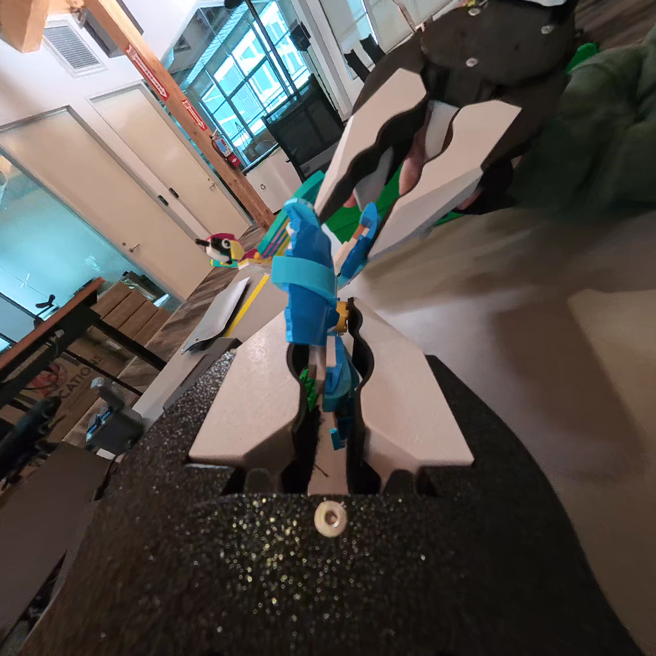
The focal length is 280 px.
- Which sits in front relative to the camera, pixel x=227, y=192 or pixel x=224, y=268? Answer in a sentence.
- Pixel x=224, y=268 is closest.
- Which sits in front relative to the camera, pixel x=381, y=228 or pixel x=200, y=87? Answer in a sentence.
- Pixel x=381, y=228 is closest.
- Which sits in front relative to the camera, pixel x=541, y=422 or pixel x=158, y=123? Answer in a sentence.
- Pixel x=541, y=422 is closest.
